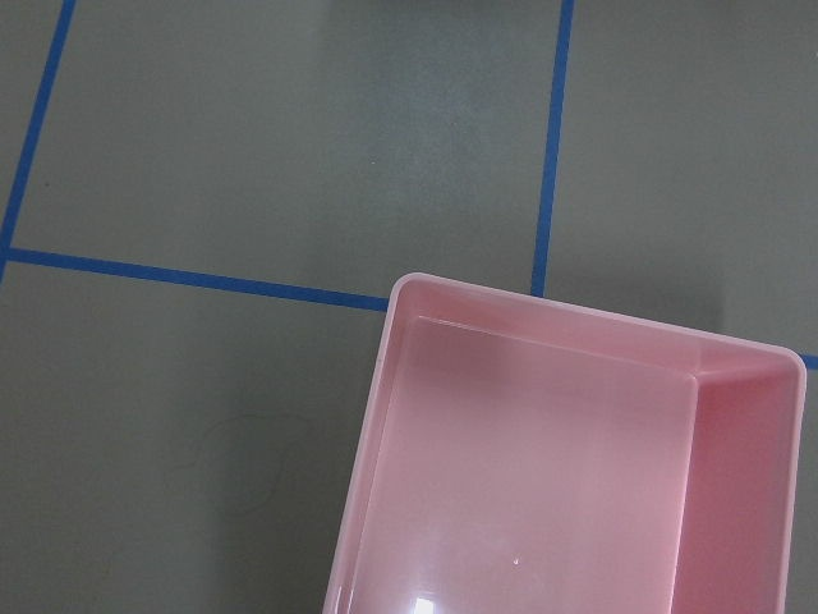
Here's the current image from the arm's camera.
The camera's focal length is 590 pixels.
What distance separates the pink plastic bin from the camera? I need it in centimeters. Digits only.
42.6

